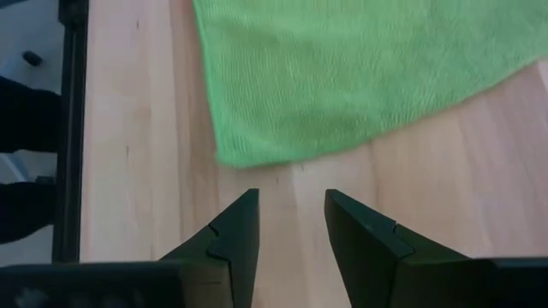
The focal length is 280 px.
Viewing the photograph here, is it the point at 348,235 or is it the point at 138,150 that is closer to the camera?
the point at 348,235

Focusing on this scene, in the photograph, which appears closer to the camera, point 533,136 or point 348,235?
point 348,235

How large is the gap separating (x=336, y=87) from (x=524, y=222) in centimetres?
11.7

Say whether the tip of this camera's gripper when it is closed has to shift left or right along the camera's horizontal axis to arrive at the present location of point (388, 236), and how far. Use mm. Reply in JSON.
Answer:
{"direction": "right", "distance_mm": 18}

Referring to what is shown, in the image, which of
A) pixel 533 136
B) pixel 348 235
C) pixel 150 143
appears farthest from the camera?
pixel 150 143

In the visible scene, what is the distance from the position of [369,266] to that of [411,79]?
0.407 feet

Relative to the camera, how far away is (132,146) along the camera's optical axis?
0.186 meters

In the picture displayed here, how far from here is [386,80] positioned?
0.160 metres

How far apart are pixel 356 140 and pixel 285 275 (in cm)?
8.6

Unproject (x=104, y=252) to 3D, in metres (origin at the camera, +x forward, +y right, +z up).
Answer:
(0.177, -0.108, -0.063)

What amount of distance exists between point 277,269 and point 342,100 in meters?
0.104

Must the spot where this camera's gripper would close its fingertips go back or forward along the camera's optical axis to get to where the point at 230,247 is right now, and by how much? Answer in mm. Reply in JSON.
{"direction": "back", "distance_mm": 48}

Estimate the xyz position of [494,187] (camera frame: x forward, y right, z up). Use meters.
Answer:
(0.141, 0.114, -0.017)

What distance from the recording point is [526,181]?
0.138 m

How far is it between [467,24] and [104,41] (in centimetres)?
24.1

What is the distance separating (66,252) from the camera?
177 mm

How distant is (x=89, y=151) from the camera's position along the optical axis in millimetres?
191

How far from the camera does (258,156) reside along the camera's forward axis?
0.533ft

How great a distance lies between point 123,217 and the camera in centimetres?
17.9

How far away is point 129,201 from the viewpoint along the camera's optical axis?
180mm

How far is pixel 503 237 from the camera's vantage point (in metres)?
0.136

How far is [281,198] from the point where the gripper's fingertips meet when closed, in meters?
0.054

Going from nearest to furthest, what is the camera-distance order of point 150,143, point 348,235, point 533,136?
point 348,235 → point 533,136 → point 150,143

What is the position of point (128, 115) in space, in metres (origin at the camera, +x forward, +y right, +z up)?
(0.191, -0.100, 0.027)

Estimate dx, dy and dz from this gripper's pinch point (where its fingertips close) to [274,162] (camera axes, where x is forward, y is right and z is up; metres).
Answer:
(0.053, -0.009, 0.014)

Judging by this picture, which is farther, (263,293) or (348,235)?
(263,293)

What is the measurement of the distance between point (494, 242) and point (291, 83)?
13.7cm
